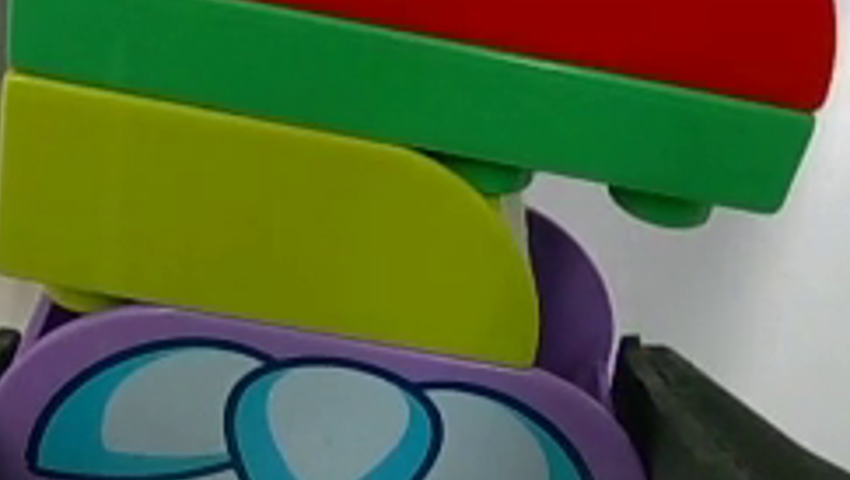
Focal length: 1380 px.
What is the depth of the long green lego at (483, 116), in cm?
10.9
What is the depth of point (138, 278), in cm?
11.5
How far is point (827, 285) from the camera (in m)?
0.266
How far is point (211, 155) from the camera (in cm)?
11.1
